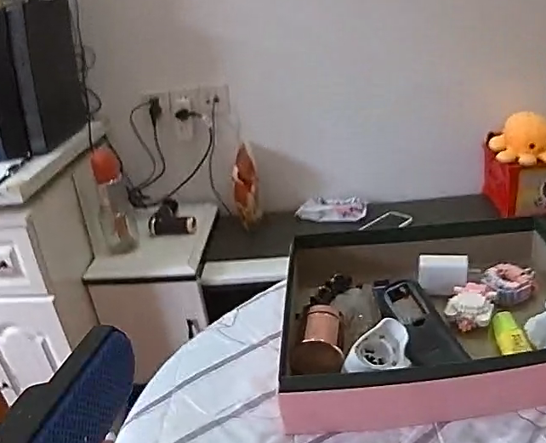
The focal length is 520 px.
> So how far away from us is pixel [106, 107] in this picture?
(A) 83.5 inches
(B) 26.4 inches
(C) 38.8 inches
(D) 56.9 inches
(D) 56.9 inches
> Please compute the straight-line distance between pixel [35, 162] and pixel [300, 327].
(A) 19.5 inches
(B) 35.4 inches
(B) 35.4 inches
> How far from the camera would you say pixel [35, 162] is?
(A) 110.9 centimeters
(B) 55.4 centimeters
(A) 110.9 centimeters
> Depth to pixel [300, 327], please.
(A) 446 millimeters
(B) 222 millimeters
(A) 446 millimeters
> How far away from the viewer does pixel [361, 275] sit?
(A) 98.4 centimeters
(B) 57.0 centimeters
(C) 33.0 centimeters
(B) 57.0 centimeters
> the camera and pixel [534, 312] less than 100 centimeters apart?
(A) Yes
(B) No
(A) Yes
